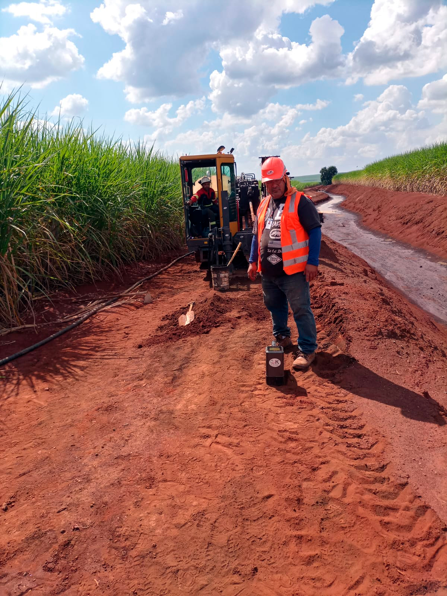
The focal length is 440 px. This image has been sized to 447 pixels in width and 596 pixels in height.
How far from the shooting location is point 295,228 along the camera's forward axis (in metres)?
4.00

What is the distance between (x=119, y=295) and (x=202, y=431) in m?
4.37

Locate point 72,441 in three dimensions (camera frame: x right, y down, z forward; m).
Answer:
(-1.24, 1.18, 3.63)

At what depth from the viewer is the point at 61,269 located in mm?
7477

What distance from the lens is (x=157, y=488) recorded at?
9.80 ft

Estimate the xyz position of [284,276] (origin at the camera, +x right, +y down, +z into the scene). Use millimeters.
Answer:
(582, -206, 4246)

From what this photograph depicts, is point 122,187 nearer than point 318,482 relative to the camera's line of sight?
No

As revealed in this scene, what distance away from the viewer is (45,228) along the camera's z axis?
6.43m

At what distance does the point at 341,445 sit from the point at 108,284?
20.2ft

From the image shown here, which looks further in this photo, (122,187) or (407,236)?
(407,236)

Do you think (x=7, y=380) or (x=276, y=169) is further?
(x=7, y=380)

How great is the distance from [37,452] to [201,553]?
174cm

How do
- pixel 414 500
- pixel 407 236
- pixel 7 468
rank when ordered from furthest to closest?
pixel 407 236, pixel 7 468, pixel 414 500

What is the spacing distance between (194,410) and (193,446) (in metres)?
0.54

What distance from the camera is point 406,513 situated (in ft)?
9.11

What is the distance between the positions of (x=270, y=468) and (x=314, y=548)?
2.17 ft

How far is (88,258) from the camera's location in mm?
7691

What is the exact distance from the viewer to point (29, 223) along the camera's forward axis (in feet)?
20.2

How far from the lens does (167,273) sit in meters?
9.89

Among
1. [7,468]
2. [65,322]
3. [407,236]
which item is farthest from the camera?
[407,236]

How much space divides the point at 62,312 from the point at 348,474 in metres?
5.11

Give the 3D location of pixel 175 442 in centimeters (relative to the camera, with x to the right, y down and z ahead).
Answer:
(-38, 114, 348)

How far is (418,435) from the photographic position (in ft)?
11.5
